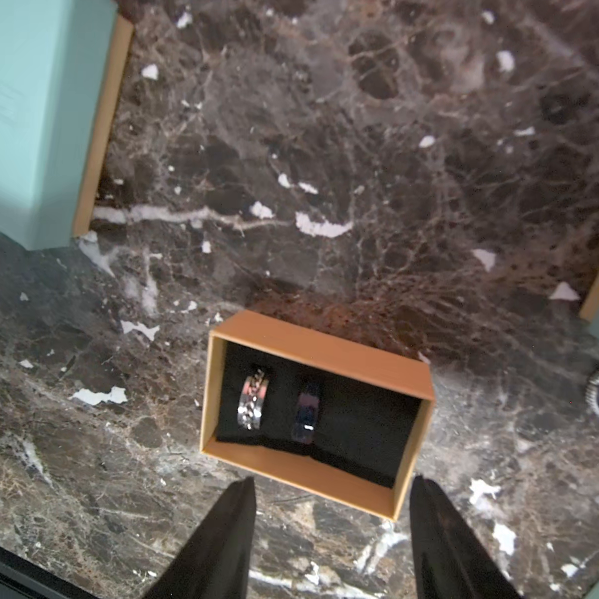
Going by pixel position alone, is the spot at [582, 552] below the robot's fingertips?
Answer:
yes
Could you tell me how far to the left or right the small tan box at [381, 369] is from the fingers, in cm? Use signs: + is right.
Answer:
+1.7
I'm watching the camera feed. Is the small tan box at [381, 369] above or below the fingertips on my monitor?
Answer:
above
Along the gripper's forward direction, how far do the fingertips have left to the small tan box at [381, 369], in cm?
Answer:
3.1
